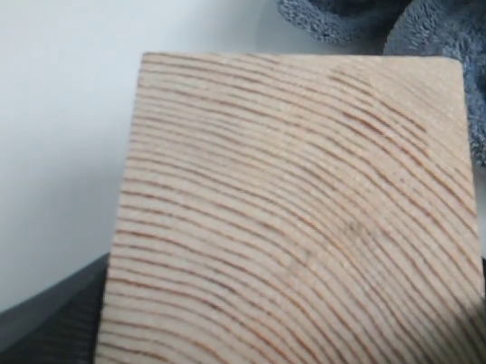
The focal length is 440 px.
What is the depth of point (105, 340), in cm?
8.3
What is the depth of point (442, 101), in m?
0.10
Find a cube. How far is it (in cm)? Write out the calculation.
Position in the image: (290, 240)
Endpoints: (115, 232), (477, 232)
Apparent span = 477 − 115 = 362 px
True span ≈ 7.2 cm
Depth = focal length × true span / apparent span = 440 × 7.2 / 362 = 8.8 cm
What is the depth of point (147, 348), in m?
0.08
